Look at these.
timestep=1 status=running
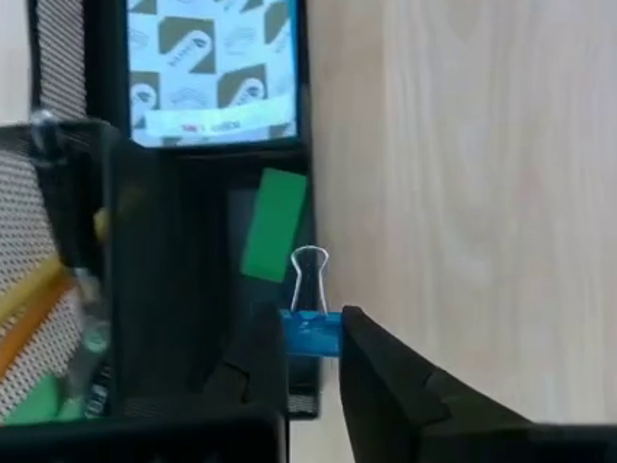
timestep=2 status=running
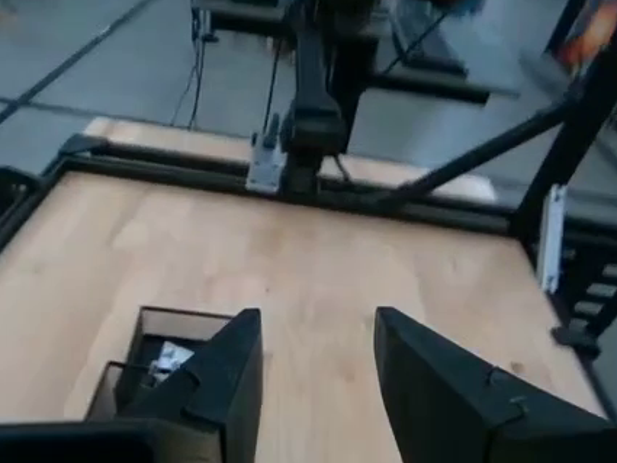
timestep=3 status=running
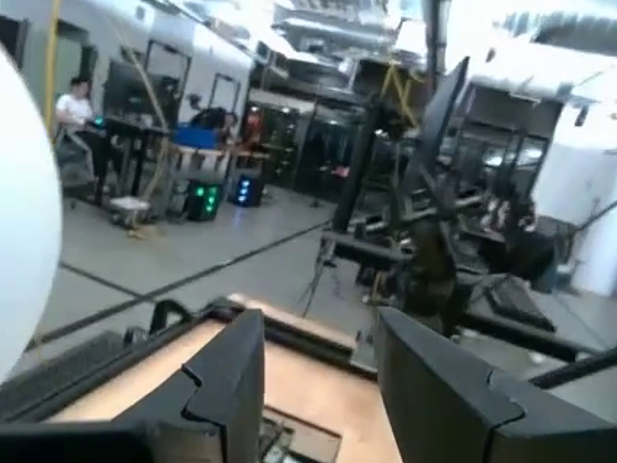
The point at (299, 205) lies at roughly 5842 mm from the camera.
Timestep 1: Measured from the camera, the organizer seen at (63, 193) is 122 mm away.
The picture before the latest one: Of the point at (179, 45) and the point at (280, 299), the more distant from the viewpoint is the point at (179, 45).
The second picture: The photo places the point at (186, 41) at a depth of 3542 mm.
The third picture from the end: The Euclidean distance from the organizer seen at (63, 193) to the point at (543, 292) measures 191 mm.
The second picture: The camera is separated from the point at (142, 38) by 3448 mm.
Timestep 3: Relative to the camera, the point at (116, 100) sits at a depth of 4245 mm.
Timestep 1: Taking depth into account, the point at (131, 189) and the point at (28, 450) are 105 mm apart.
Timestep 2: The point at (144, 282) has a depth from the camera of 552 mm.
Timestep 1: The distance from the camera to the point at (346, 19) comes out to 214 mm.
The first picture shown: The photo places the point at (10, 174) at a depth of 140 mm.
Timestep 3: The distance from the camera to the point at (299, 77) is 5425 mm.
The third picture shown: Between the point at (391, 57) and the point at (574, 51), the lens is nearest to the point at (574, 51).
